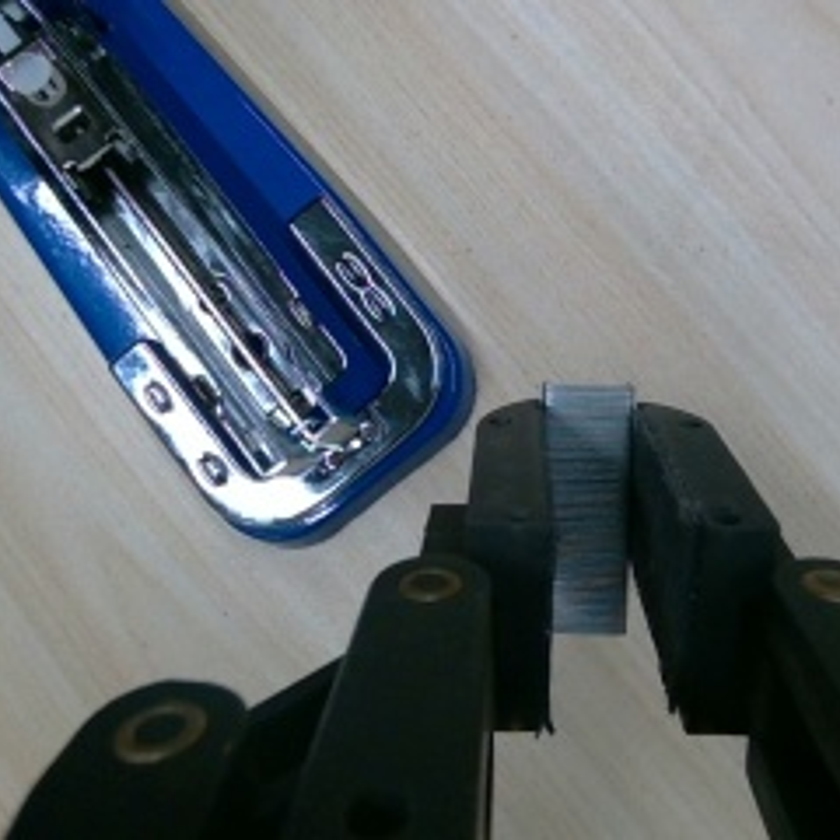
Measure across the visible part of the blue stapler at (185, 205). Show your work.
Real size ≈ 5.4 cm
Endpoints: (67, 299), (278, 132)
Apparent size = √((278 − 67)² + (299 − 132)²) = 269 px
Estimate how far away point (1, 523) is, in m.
0.160
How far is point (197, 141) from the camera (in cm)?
14.8
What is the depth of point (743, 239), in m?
0.157
